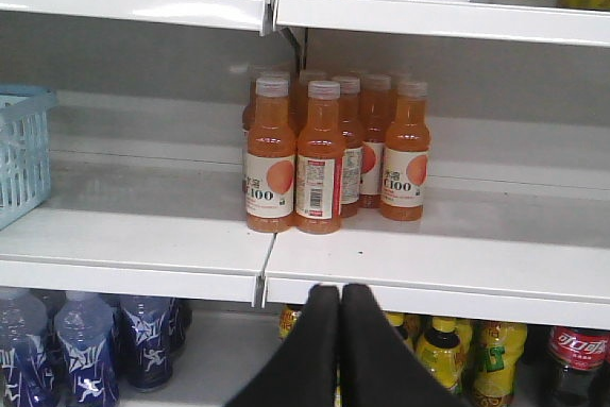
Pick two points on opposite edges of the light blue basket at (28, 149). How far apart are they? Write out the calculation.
Real span ≈ 16.7 cm
Edges: (28, 86), (28, 210)
Span in the image = 210 − 86 = 124 px
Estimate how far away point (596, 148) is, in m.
0.871
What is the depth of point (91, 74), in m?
0.857
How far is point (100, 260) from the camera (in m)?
0.592
